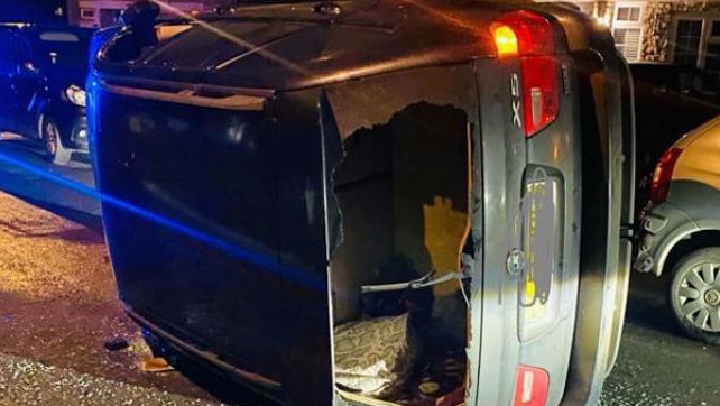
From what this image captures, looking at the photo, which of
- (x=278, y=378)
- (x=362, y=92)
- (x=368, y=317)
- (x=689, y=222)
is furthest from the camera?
(x=689, y=222)

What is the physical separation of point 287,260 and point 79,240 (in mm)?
4857

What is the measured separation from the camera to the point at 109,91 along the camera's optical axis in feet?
12.2

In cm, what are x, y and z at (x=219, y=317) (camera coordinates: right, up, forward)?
(-65, -53, 345)

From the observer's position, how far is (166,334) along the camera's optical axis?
3.84 meters

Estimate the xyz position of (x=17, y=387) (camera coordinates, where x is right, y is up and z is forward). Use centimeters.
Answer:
(-188, -102, 414)

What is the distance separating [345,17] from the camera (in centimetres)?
321

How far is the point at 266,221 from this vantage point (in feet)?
9.59

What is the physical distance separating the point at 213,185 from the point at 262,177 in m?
0.38

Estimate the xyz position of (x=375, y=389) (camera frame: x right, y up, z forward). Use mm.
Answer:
(65, -805, 3191)

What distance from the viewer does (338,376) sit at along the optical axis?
3.20m

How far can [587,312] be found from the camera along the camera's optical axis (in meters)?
2.92

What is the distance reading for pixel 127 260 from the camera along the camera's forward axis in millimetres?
4041

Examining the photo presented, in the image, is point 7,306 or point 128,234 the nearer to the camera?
point 128,234

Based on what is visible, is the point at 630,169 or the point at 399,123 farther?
the point at 399,123

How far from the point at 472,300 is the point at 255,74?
46.6 inches

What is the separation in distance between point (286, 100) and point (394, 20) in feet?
1.91

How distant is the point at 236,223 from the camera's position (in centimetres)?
310

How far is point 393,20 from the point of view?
296cm

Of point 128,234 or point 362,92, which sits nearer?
point 362,92

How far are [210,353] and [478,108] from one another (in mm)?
1871

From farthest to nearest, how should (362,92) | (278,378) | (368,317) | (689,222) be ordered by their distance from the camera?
1. (689,222)
2. (368,317)
3. (278,378)
4. (362,92)

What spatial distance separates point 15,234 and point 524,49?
20.2 feet
